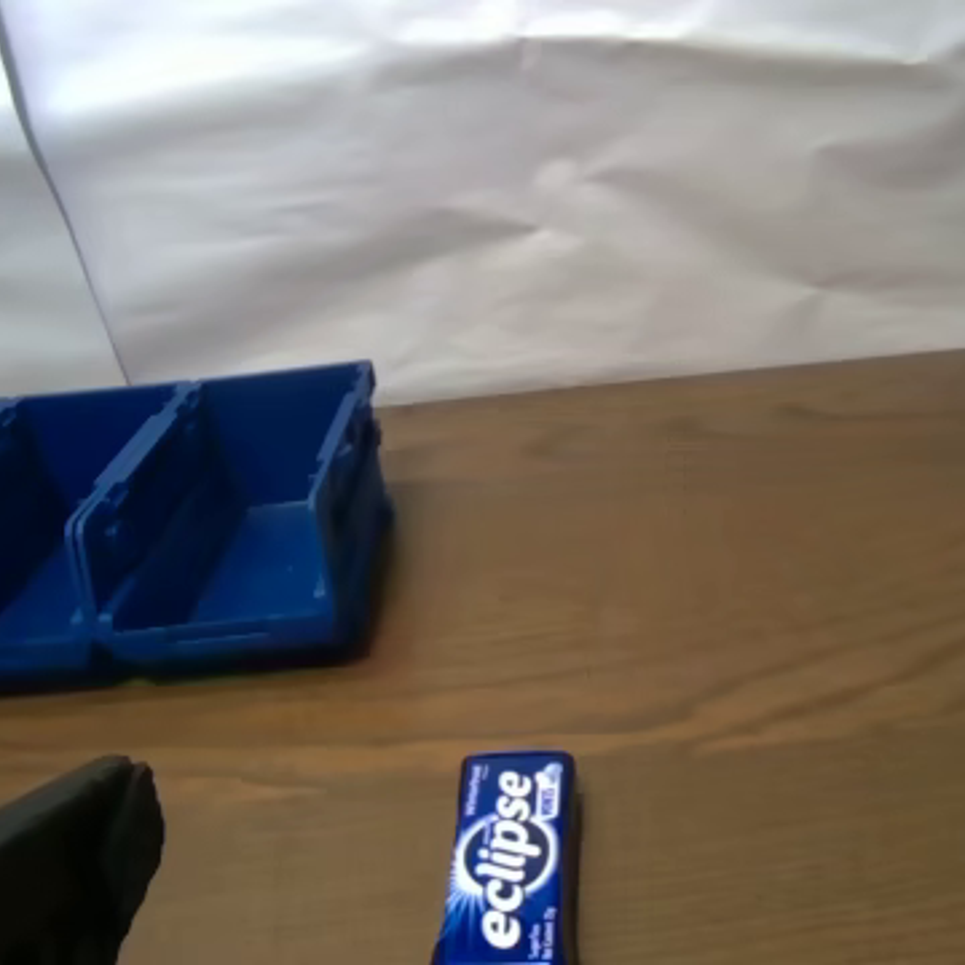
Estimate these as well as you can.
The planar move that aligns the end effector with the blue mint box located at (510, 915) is 0.021 meters to the left and 0.148 meters down.
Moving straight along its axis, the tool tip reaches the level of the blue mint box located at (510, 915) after 0.086 meters.
